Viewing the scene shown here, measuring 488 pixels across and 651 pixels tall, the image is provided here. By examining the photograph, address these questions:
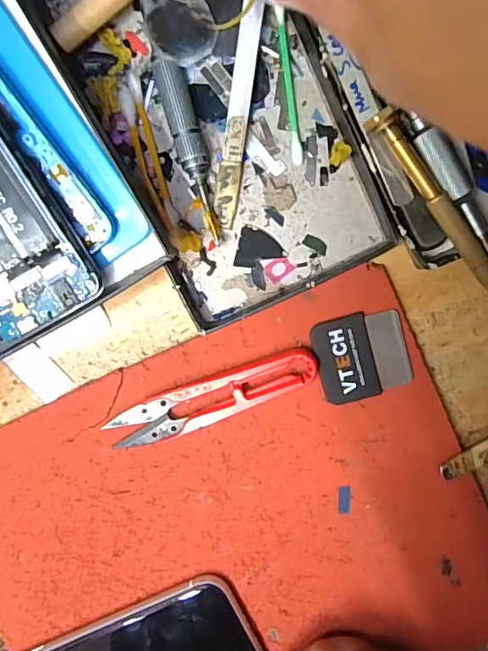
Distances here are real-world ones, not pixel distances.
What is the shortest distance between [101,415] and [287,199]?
0.138 meters

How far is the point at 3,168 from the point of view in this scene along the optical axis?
7.21 inches

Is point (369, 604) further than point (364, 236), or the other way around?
point (369, 604)

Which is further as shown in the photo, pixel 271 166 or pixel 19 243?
pixel 271 166

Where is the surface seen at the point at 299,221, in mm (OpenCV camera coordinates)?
(26, -49, 231)

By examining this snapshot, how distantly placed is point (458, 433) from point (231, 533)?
0.124 m

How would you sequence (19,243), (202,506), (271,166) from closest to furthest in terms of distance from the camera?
(19,243), (271,166), (202,506)

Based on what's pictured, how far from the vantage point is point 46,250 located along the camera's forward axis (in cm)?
19.2

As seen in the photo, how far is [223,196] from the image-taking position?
225 mm

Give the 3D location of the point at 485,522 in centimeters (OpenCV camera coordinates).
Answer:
(11.8, 9.6, 24.4)

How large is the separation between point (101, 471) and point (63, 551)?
48 millimetres

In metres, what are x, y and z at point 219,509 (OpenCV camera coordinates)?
(-0.012, 0.092, 0.250)

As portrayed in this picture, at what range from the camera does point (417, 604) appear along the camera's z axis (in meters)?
0.253

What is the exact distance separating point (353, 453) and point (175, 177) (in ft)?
0.515

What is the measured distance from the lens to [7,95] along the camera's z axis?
185 millimetres

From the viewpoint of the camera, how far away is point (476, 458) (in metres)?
0.237

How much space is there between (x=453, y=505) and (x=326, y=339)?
0.104 metres

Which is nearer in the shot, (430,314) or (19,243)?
(19,243)

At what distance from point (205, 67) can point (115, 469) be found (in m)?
0.193

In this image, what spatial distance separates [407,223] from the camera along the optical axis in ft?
0.716

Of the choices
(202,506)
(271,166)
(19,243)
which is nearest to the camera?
(19,243)

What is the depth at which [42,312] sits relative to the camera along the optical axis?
0.201m

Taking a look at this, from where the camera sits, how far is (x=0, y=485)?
0.253 meters
